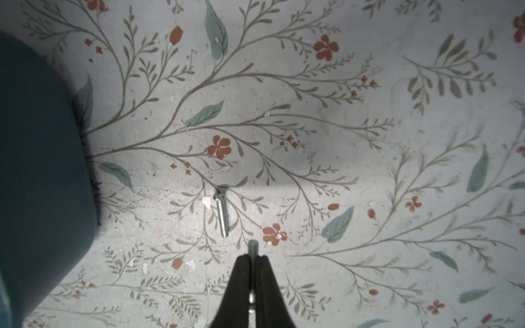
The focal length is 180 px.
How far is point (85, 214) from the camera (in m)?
0.116
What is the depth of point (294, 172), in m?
0.135
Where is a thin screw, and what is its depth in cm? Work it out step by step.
Position in the image: (219, 196)
Opposite edges: (217, 191), (227, 235)
Apparent size = √((227 − 217)² + (235 − 191)²) = 45 px
True size ≈ 3.3 cm
Distance from the camera = focal length × true size ÷ apparent size = 180 × 3.3 ÷ 45 = 13.2 cm
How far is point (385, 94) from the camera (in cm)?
12.6
